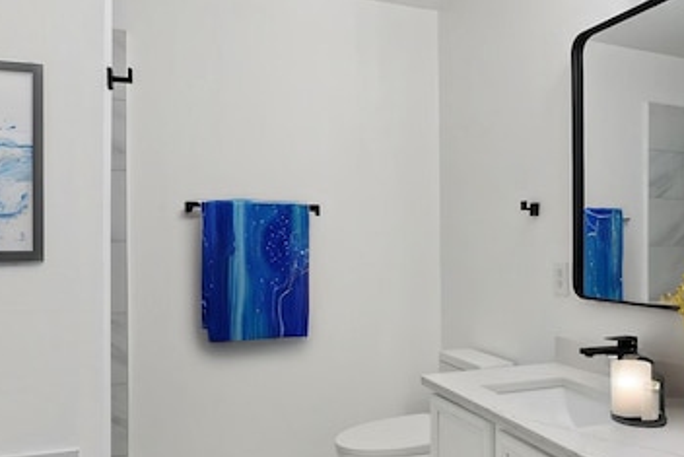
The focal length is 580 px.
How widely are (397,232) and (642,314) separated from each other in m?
1.46

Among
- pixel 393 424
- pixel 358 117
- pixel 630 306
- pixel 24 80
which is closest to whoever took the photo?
pixel 24 80

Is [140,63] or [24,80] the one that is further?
[140,63]

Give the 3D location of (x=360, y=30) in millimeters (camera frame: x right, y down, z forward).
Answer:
(106, -997, 3003)

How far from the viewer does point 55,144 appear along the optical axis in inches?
58.8

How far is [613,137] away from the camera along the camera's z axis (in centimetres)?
189

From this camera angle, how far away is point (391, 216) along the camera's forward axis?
302cm

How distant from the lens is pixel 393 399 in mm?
2982

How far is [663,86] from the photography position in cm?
172

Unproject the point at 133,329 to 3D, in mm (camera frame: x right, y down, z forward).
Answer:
(-903, 448, 2611)

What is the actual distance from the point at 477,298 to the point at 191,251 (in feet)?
4.40

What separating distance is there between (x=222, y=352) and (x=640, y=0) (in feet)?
7.19

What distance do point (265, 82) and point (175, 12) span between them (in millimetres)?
480

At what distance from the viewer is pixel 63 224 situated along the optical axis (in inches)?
58.7

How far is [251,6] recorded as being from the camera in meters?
2.84

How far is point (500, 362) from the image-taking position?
240cm

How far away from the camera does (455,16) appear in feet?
9.70

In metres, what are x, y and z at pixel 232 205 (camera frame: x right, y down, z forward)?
(-0.48, -0.10, 2.66)

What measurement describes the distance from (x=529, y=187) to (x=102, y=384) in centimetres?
169

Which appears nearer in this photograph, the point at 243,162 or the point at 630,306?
the point at 630,306

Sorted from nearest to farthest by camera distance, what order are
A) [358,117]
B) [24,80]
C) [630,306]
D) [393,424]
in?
1. [24,80]
2. [630,306]
3. [393,424]
4. [358,117]

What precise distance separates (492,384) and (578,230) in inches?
25.8
